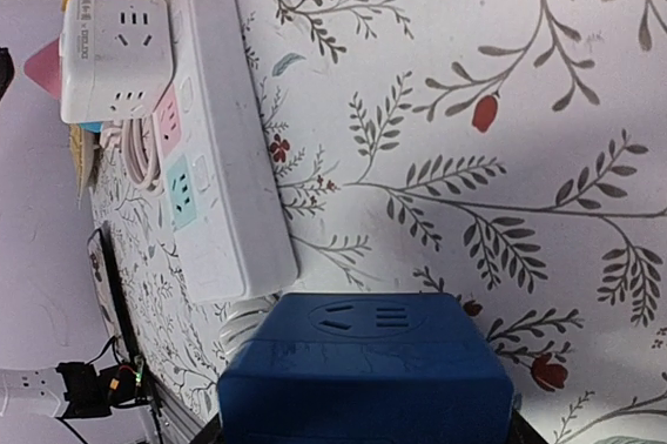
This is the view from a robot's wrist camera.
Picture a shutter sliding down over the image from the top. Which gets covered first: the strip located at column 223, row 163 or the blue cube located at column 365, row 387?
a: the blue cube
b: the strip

b

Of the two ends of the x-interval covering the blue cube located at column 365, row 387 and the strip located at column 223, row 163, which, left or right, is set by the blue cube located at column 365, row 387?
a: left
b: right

b

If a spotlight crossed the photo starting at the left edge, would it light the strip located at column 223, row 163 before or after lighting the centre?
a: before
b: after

a

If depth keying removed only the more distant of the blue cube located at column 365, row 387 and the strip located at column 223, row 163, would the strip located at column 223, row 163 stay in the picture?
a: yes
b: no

b

